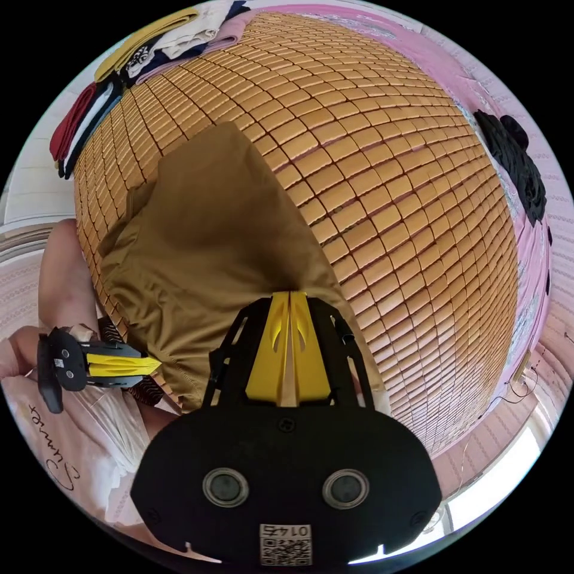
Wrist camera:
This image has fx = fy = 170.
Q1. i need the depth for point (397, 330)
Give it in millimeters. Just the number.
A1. 175

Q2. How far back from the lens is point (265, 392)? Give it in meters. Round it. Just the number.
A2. 0.06

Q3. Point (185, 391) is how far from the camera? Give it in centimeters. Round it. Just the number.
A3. 20

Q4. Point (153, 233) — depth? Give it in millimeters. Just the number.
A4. 136

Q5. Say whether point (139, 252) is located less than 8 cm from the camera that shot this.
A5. Nope

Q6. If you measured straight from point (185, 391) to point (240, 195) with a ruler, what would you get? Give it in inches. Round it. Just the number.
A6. 11

